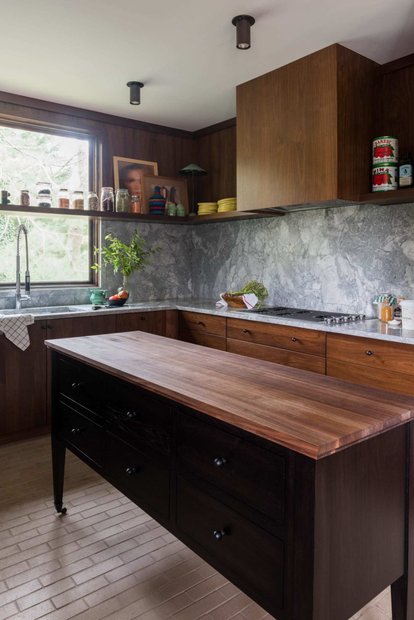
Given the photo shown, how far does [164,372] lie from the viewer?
1.74 metres

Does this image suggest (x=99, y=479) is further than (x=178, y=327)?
No

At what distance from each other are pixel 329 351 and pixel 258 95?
1952 mm

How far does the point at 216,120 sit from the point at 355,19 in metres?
2.05

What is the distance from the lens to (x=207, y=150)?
4832 millimetres

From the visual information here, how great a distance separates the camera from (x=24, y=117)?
391cm

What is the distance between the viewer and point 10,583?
188cm

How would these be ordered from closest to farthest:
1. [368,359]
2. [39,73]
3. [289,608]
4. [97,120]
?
[289,608]
[368,359]
[39,73]
[97,120]

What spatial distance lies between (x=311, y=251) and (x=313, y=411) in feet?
8.88

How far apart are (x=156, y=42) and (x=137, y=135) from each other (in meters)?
1.70

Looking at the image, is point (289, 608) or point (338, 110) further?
point (338, 110)

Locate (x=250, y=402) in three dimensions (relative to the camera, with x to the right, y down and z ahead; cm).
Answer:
(13, 27, 137)

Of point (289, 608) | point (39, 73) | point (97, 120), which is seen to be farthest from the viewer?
point (97, 120)

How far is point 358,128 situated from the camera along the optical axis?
121 inches

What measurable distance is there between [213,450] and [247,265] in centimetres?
319

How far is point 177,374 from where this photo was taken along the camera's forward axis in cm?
172

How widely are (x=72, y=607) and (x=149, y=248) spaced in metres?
3.50

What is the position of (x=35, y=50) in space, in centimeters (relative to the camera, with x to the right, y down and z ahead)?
(-112, -170, 304)

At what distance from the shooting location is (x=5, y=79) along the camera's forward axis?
353 centimetres

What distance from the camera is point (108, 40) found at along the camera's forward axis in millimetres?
2891

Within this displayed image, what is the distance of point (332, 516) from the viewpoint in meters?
1.15

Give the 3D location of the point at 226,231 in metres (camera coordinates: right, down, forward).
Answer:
(0.19, -0.79, 4.67)

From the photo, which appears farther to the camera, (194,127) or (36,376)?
(194,127)
